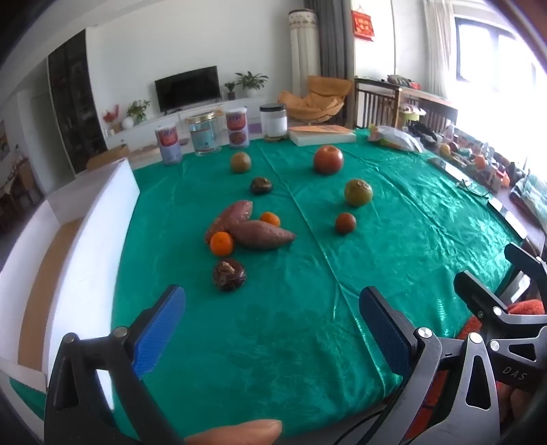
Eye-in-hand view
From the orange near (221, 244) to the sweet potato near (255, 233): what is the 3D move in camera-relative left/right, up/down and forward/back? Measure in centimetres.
right: 4.6, up: 1.5 and back: 0.3
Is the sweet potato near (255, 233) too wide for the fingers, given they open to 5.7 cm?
no
